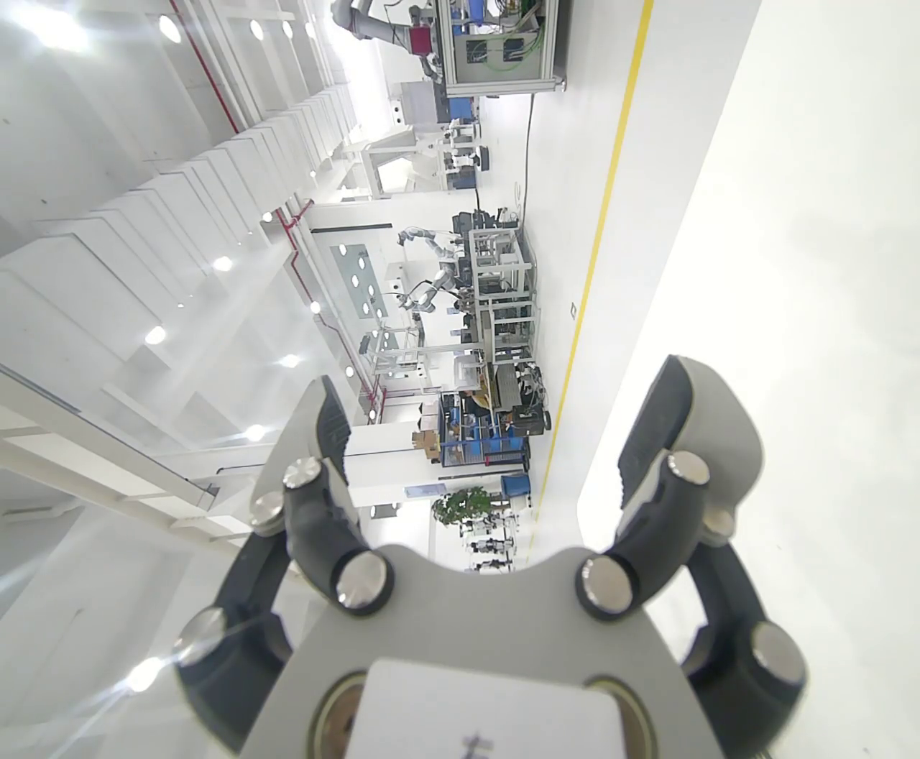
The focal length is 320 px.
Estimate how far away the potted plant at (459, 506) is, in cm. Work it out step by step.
Physical size ≈ 108.6 cm
Endpoints: (432, 513), (490, 498)
Size in the image = √((490 - 432)² + (513 - 498)²) = 60 px
Depth = focal length × physical size / size in the image = 320 × 108.6 / 60 = 579.2 cm
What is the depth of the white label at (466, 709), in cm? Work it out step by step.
Physical size ≈ 3.6 cm
Endpoints: (359, 709), (617, 709)
Size in the image = 617 - 359 = 258 px
Depth = focal length × physical size / size in the image = 320 × 3.6 / 258 = 4.5 cm
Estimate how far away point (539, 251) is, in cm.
368.5
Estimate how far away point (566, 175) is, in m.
2.608
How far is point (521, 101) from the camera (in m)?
3.649
